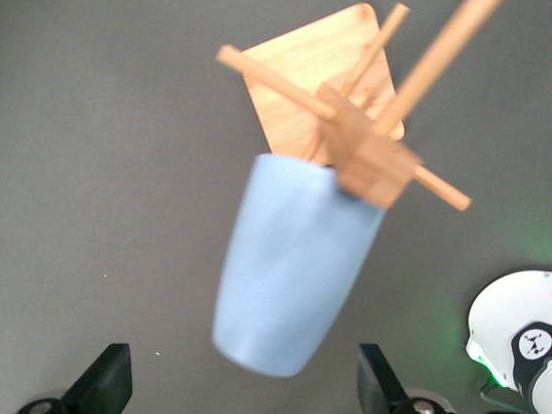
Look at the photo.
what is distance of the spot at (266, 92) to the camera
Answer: 47 centimetres
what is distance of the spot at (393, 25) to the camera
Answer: 29 centimetres
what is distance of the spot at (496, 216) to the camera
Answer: 52 centimetres
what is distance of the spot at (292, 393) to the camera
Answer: 64 centimetres
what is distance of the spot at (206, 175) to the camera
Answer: 52 centimetres
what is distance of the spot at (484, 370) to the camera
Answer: 61 centimetres
